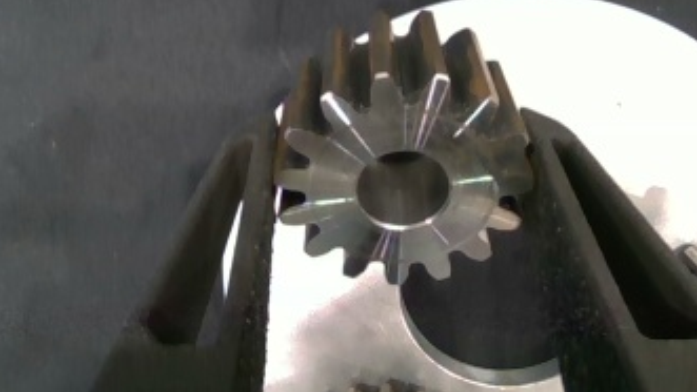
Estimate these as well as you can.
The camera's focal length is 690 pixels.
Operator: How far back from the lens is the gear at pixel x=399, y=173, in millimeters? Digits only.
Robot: 118
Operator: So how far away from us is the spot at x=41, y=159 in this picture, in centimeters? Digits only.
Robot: 17.3
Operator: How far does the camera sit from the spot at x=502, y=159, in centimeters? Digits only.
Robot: 10.9
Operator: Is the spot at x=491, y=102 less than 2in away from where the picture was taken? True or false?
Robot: false
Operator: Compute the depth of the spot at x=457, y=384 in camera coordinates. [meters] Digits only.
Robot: 0.171
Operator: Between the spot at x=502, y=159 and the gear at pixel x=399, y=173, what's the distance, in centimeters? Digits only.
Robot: 1.8
